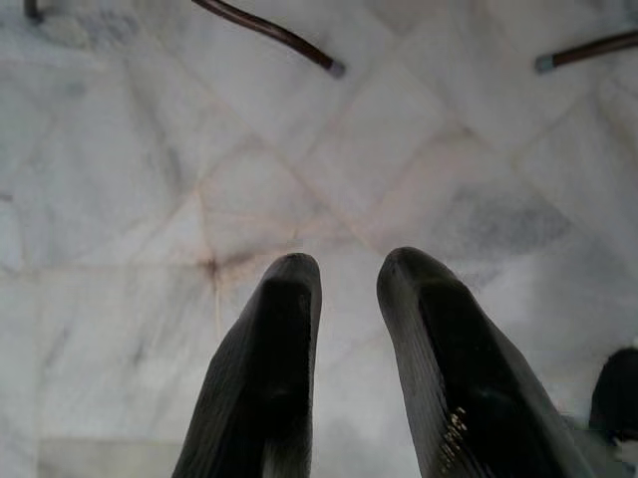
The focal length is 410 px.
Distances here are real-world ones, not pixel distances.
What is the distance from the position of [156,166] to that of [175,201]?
0.290ft

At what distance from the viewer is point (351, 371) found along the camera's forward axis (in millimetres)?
689

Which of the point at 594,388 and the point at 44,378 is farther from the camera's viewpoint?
the point at 44,378

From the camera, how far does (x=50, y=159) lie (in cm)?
84.7

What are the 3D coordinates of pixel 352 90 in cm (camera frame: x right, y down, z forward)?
(5.7, -26.8, 72.2)

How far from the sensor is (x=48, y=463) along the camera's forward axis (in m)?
0.788

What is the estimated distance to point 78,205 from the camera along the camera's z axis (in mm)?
827

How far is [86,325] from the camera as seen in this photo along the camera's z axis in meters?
0.791

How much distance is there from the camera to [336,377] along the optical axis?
692mm

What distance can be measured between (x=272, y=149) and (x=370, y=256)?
264 millimetres

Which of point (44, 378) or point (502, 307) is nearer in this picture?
point (502, 307)

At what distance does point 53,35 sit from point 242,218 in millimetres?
600

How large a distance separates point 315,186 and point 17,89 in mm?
702

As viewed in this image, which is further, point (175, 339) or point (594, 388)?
point (175, 339)

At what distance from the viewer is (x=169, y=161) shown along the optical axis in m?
0.788

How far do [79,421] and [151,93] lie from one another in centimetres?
66.7

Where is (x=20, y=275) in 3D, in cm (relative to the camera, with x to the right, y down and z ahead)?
(-62.6, 7.6, 83.6)

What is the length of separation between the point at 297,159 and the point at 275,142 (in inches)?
2.13

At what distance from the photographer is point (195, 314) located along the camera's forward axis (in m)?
0.744

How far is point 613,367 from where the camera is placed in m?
0.617

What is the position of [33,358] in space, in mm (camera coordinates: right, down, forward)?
(-579, 242, 809)
